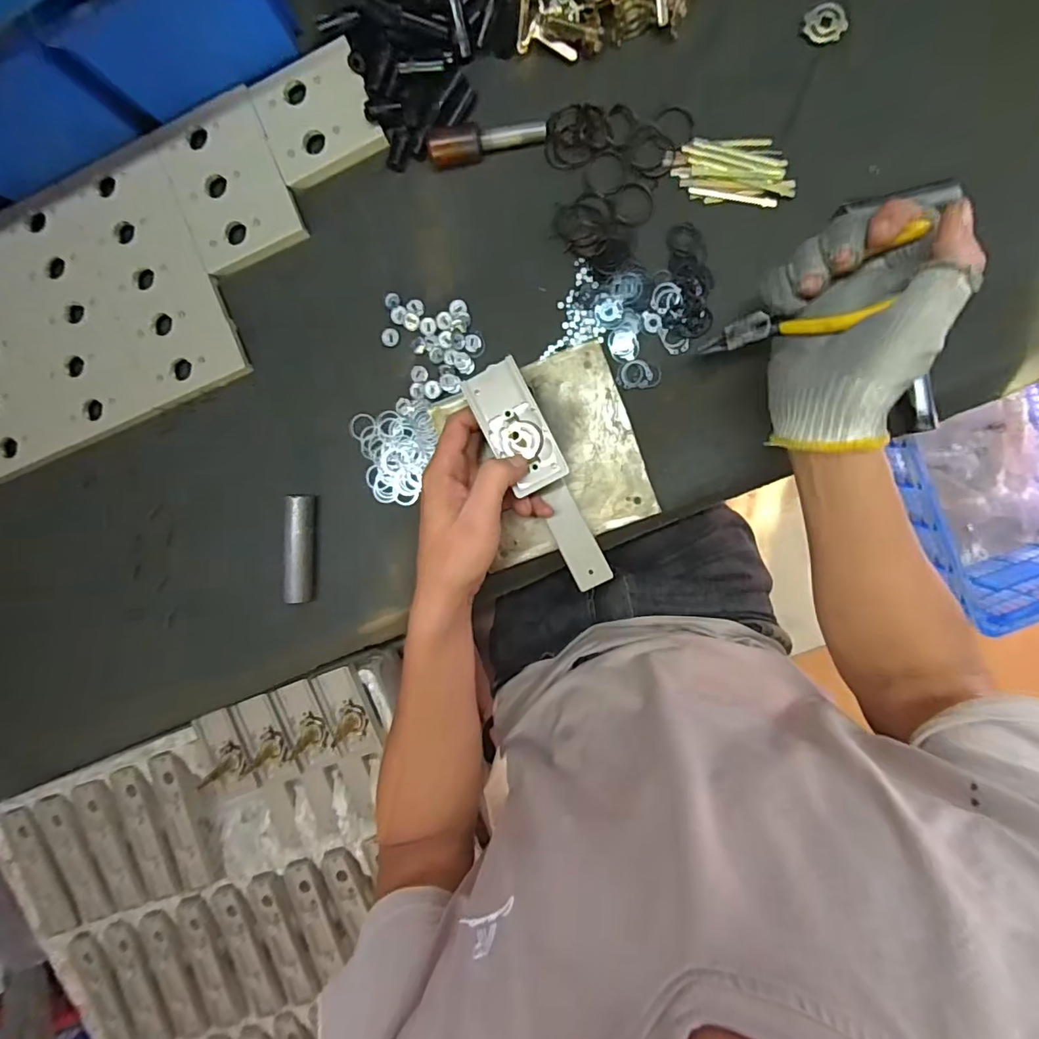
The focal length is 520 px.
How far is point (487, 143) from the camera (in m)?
0.401
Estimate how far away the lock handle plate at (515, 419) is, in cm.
37.2
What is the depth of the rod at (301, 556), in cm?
45.1
